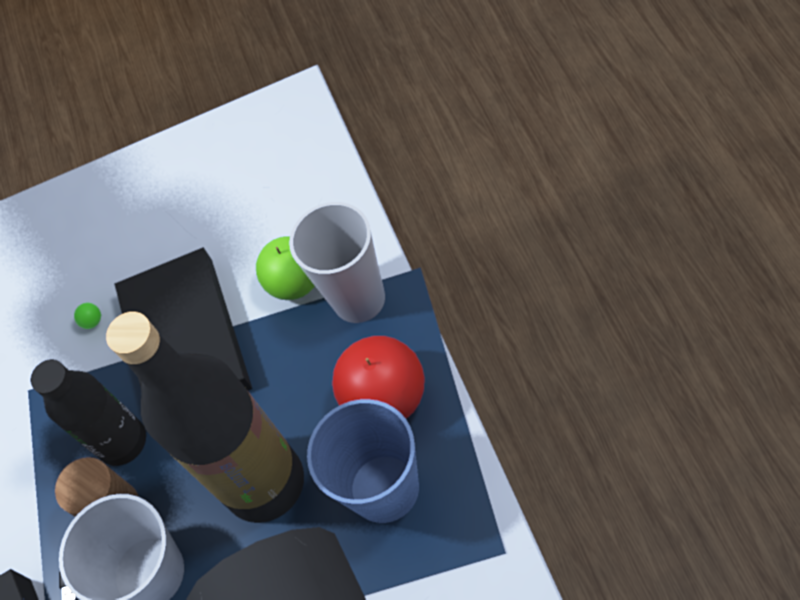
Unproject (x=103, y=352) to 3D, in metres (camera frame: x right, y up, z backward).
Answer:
(-0.288, -0.051, -1.091)

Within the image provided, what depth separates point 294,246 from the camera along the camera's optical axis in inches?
38.17

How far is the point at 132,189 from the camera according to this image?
117.8 centimetres

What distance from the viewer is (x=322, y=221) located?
99.4cm

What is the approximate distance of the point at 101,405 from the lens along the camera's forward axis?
95.1 cm

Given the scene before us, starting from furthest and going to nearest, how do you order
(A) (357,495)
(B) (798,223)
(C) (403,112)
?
(C) (403,112), (B) (798,223), (A) (357,495)

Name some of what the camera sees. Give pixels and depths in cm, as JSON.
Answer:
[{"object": "ball", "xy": [87, 315], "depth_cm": 108.6}, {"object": "cup", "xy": [366, 459], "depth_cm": 97.6}]

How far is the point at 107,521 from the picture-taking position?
3.109 feet

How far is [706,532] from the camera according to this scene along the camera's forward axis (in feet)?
5.45

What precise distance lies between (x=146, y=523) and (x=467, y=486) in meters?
0.28

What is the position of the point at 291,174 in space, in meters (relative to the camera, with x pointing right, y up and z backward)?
(-0.111, 0.128, -1.148)

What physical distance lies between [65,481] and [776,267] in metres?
1.28

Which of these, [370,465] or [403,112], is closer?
[370,465]

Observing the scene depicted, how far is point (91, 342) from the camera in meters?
1.10

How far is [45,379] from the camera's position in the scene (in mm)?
910

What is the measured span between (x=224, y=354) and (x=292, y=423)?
0.09 meters

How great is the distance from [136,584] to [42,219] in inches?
16.58

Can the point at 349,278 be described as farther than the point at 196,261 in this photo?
No
